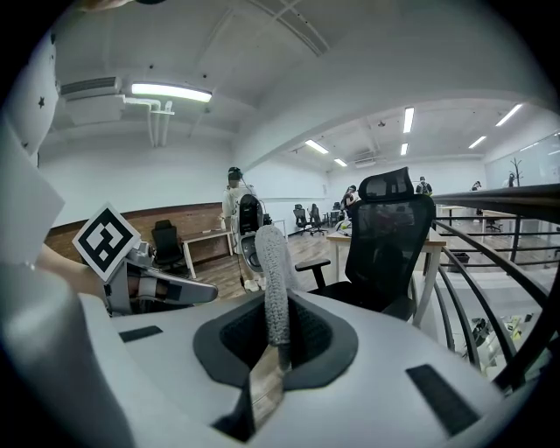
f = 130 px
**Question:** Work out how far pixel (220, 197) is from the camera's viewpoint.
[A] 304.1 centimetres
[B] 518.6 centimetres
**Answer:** [A] 304.1 centimetres

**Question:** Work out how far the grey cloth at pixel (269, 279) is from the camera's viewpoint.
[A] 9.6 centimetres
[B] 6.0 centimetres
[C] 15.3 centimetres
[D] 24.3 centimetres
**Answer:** [A] 9.6 centimetres

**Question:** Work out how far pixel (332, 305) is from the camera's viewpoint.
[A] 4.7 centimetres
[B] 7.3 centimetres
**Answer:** [B] 7.3 centimetres

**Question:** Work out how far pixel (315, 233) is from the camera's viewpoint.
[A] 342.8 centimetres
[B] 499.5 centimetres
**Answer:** [B] 499.5 centimetres

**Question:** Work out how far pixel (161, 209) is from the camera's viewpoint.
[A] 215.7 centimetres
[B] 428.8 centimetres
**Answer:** [A] 215.7 centimetres

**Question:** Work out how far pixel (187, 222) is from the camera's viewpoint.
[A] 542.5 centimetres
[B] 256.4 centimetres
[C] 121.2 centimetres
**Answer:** [B] 256.4 centimetres

